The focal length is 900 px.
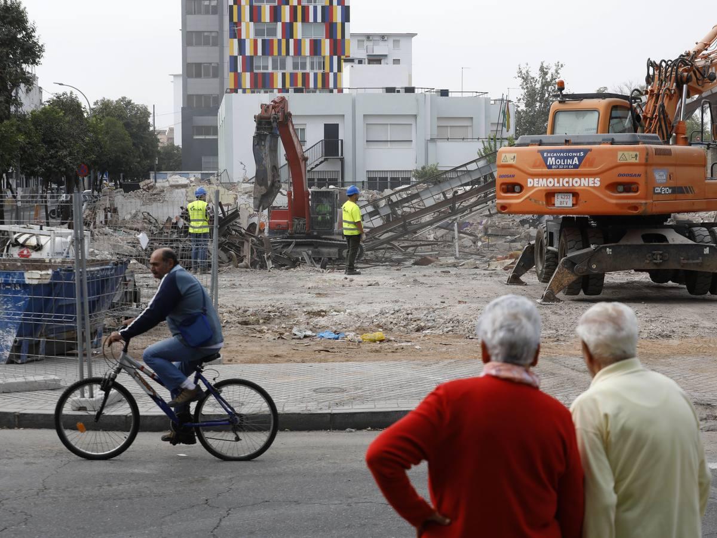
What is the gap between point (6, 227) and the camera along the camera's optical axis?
38.1 feet

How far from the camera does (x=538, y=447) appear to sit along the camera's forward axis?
266 cm

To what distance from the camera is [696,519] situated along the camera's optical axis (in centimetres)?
294

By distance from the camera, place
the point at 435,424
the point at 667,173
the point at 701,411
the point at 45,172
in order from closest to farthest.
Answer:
1. the point at 435,424
2. the point at 701,411
3. the point at 667,173
4. the point at 45,172

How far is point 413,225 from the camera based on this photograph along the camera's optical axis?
1087 inches

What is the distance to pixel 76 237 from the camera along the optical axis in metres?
8.12

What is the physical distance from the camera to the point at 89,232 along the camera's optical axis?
44.5ft

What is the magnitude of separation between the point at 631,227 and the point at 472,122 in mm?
53846

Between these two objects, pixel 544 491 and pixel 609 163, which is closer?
pixel 544 491

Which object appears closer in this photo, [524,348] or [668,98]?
[524,348]

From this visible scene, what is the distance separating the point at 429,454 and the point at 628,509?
2.29ft

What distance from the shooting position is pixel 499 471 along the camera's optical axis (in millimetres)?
2658

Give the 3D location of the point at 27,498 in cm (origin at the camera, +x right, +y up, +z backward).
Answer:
(-216, -150, -587)

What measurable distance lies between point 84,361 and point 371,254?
17.3m

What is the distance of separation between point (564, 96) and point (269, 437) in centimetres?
1128

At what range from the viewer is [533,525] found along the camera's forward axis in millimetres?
2681

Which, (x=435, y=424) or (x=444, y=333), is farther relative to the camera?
(x=444, y=333)

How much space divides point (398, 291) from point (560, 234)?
10.7 feet

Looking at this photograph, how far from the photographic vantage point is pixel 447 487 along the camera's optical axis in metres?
2.72

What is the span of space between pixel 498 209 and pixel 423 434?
12600 mm

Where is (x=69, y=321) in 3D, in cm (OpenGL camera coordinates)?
(-327, -60, -1020)

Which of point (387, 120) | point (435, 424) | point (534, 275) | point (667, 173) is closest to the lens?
point (435, 424)

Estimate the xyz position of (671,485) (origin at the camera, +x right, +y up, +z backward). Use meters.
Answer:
(0.99, -0.69, -2.86)
